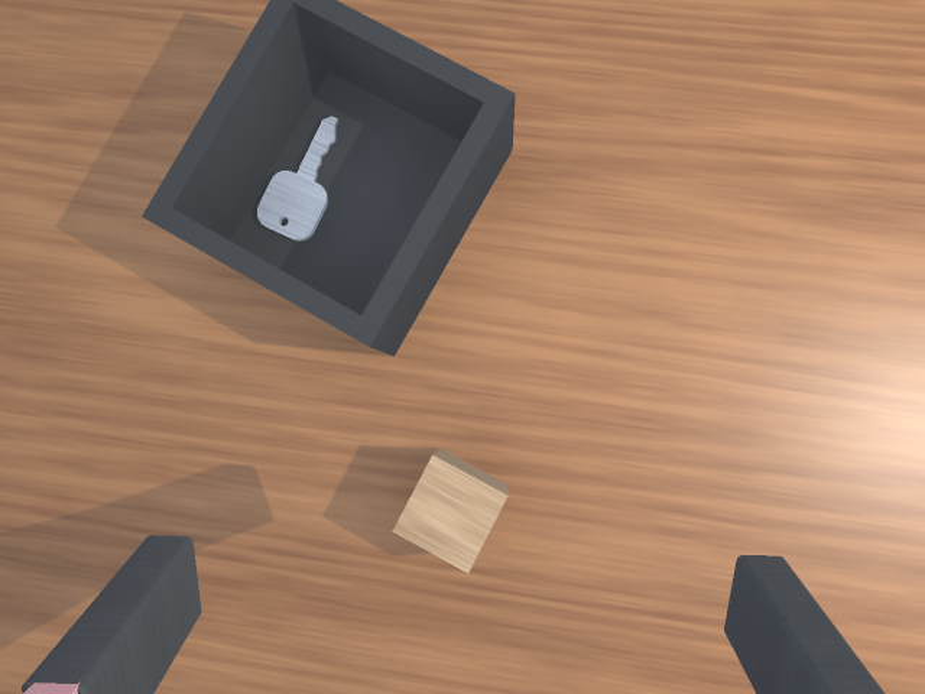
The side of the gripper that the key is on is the left.
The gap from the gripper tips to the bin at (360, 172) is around 19 centimeters.
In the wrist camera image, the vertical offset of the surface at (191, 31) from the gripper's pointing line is 13 centimeters up.
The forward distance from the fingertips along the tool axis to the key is 17 centimeters.
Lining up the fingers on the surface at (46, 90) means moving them 19 centimeters to the left and 11 centimeters up.
